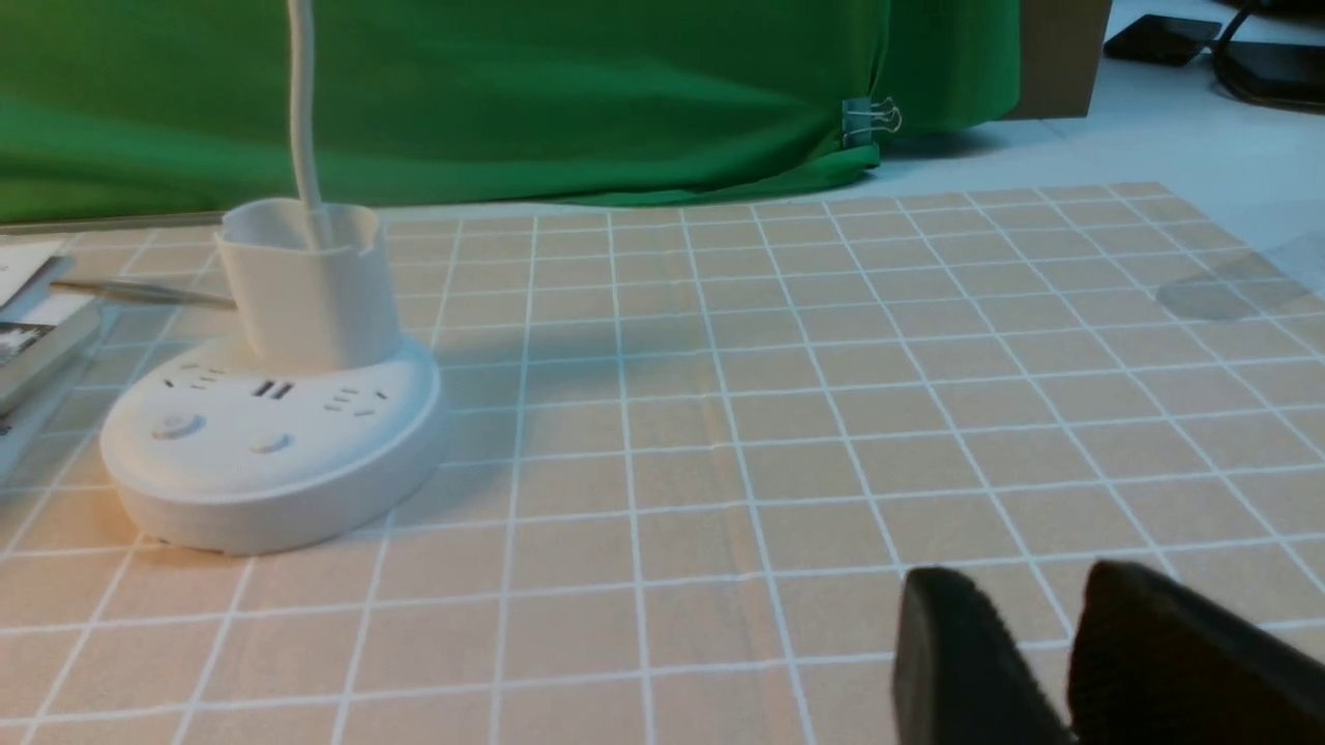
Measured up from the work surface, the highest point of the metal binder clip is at 49mm.
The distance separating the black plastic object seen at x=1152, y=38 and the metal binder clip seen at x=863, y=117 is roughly 467mm.
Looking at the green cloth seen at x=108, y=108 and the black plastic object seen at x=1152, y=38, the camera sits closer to the green cloth.
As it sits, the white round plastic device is 32mm tall.
